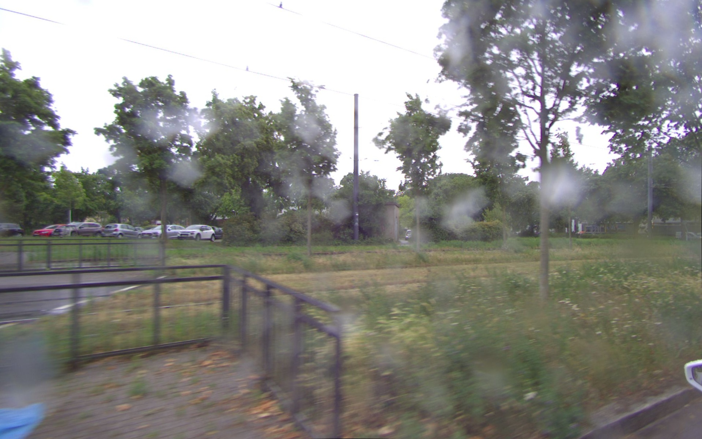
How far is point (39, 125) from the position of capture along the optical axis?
2058cm

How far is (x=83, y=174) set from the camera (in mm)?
51201

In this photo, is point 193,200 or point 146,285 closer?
point 146,285

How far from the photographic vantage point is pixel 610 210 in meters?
52.6

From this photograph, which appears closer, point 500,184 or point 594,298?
point 594,298

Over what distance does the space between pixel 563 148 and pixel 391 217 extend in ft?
42.8

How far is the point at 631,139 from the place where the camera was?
8976 millimetres

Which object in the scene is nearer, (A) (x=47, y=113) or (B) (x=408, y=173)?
(B) (x=408, y=173)

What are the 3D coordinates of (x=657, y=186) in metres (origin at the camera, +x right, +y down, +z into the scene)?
(41.12, -4.63, 48.73)

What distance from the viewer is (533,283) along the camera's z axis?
234 inches

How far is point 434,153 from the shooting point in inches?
656

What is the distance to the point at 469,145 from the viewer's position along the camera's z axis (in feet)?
18.8

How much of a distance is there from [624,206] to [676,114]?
2087 inches

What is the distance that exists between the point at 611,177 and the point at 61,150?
204 feet

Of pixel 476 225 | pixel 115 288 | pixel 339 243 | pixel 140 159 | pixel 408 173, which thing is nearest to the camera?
pixel 115 288

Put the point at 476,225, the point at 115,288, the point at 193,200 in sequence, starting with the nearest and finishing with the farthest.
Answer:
1. the point at 115,288
2. the point at 476,225
3. the point at 193,200

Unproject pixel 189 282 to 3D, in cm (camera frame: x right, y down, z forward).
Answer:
(-391, 139, 860)

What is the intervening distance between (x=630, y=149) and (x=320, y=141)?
9350mm

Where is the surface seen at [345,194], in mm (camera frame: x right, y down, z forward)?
(-651, -2095, 28832)

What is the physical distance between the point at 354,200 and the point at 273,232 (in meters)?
6.59

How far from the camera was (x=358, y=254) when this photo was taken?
14.3 meters

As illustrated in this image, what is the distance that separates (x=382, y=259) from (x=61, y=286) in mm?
9567

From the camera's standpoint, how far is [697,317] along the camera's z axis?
4.80 meters
